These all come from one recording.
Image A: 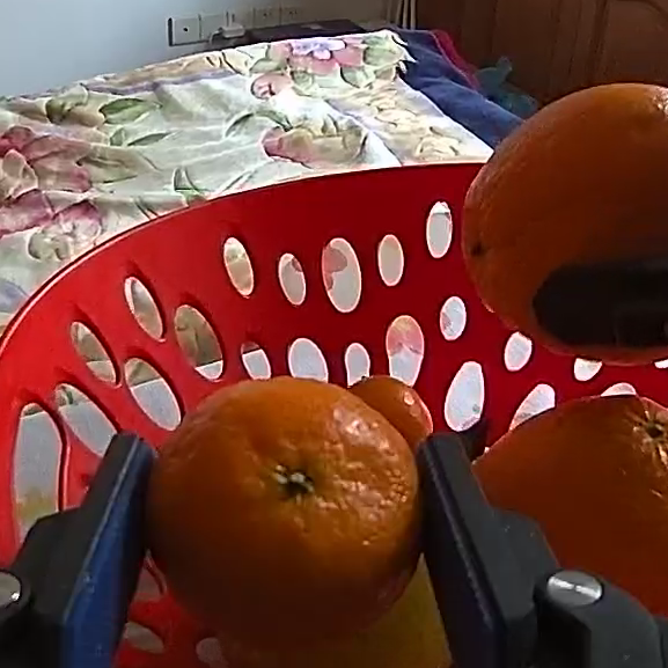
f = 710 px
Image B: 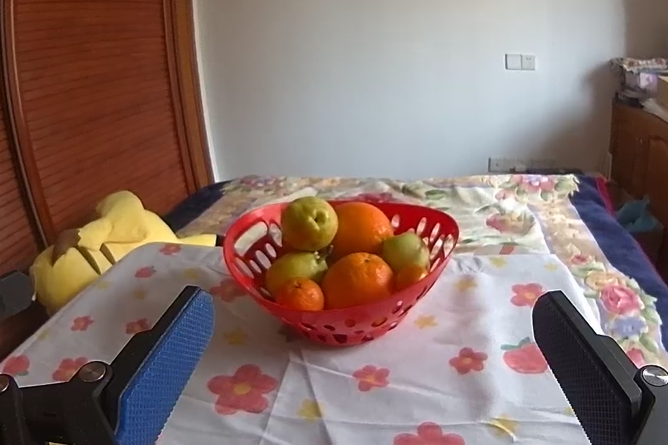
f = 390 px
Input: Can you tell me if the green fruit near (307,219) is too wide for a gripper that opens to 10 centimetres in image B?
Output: Nope
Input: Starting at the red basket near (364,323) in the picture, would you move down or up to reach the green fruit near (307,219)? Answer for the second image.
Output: up
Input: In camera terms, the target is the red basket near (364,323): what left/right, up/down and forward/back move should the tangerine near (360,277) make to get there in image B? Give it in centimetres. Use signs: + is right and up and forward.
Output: [0.4, -3.2, -3.4]
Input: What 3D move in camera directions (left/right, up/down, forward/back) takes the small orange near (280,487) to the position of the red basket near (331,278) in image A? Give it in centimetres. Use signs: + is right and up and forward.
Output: [1.6, 2.7, 16.3]
